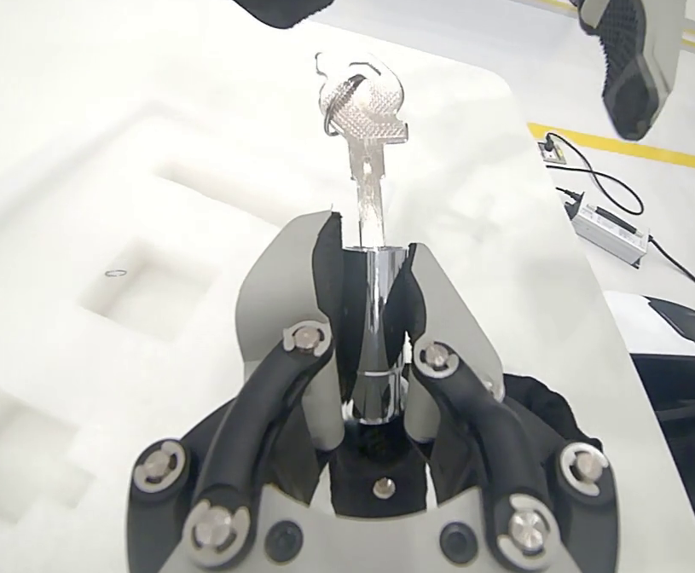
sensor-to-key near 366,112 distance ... 11.2 centimeters
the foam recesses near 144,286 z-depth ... 22.6 centimeters
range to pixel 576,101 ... 185.3 centimeters
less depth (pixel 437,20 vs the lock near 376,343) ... The lock near 376,343
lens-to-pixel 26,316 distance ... 19.6 centimeters
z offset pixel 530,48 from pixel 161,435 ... 192.0 centimeters
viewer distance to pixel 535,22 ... 230.8 centimeters
